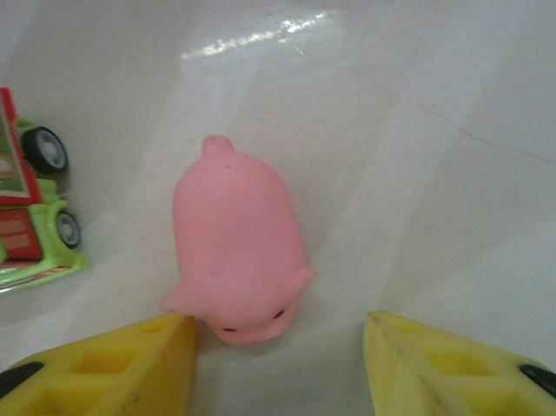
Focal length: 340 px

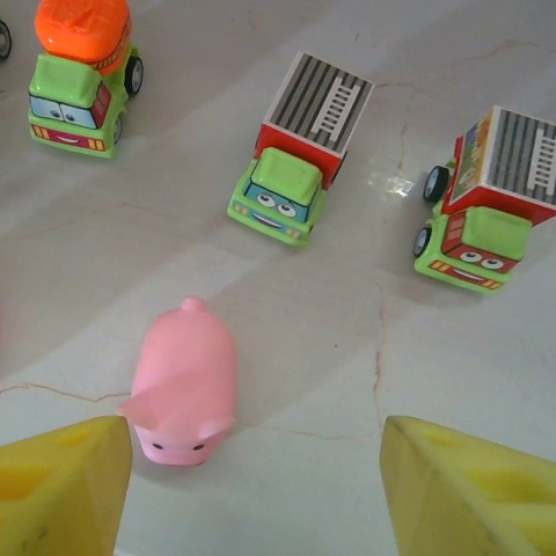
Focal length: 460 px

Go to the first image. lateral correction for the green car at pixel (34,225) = Left 60 mm.
